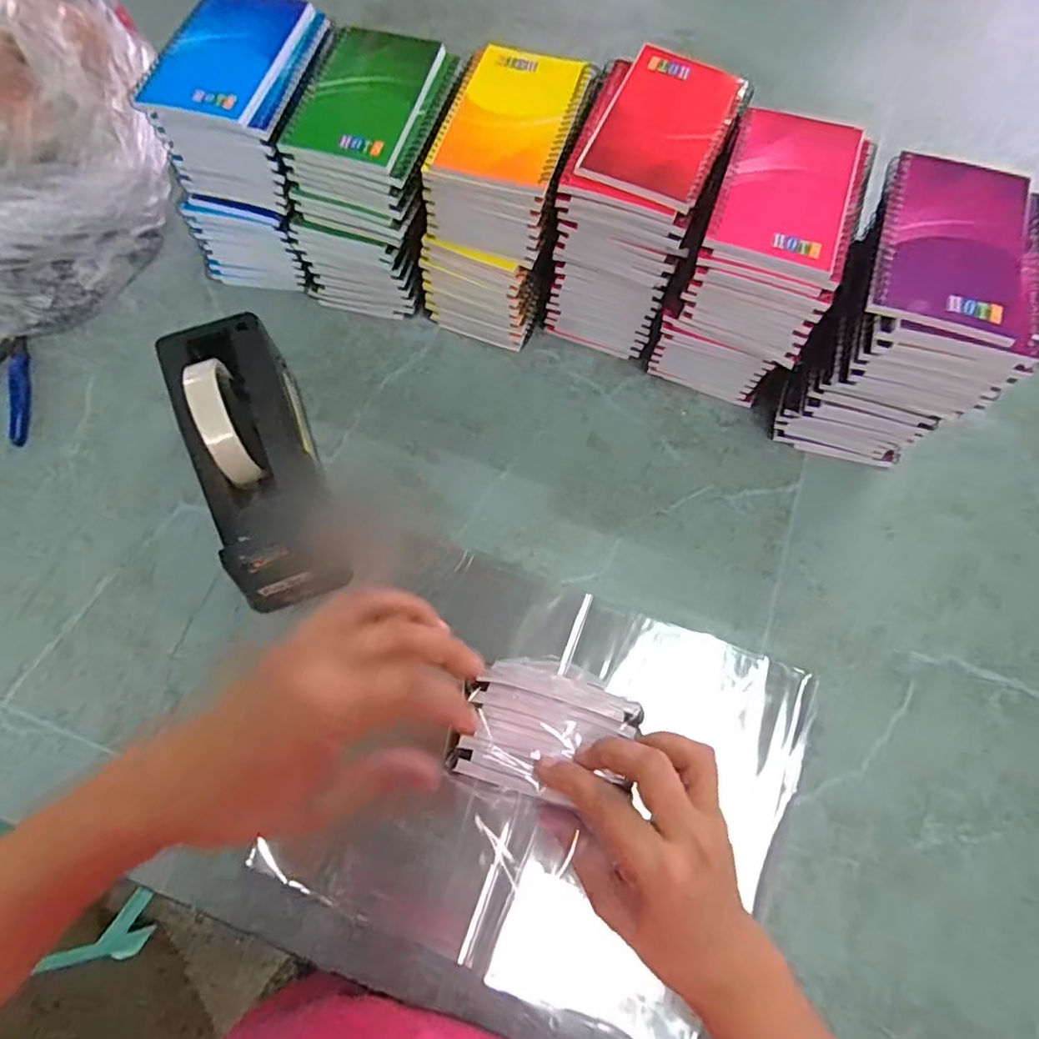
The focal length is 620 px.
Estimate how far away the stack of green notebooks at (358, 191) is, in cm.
51.8
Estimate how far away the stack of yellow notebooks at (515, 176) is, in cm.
50.8
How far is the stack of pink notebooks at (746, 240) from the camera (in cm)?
47.7
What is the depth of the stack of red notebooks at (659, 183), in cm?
49.9
